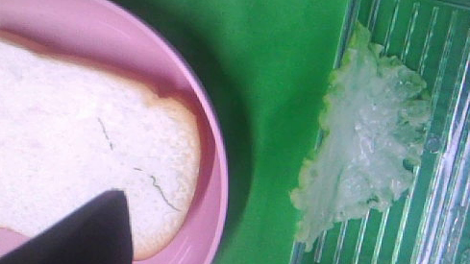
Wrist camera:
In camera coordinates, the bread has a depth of 244 mm.
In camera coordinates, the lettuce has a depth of 267 mm.
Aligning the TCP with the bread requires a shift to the left.
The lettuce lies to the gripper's right.
